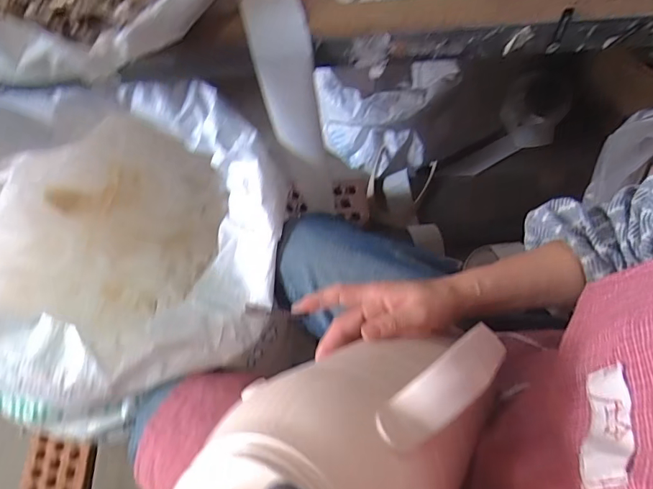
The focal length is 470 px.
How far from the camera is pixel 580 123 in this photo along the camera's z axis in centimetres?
122.0

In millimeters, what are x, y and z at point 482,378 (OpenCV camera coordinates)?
(81, 70, 242)

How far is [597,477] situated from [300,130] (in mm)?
417

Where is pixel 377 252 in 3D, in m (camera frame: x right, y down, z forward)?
(0.058, 0.008, 0.523)

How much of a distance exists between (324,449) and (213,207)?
53.1cm

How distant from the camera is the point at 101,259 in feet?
1.99

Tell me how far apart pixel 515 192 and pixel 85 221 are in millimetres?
944

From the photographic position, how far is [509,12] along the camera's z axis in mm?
493

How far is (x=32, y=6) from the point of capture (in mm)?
371

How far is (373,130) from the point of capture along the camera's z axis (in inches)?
41.50

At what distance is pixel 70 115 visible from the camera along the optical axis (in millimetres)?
513

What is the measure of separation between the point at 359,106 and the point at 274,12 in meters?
0.59

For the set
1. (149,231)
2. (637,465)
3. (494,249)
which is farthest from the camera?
(494,249)

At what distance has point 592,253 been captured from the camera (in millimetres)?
391

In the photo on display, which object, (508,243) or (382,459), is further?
(508,243)

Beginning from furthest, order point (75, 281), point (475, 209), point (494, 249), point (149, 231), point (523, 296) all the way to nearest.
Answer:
point (475, 209) → point (494, 249) → point (149, 231) → point (75, 281) → point (523, 296)

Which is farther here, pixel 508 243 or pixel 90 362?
pixel 508 243

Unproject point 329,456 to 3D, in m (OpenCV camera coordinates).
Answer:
(0.001, 0.092, 0.203)

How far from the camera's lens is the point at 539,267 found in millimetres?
411

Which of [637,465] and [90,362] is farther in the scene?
[90,362]

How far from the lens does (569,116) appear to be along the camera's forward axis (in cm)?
123.9

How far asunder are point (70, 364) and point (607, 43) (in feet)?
2.15

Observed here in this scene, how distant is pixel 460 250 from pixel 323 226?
20.34 inches
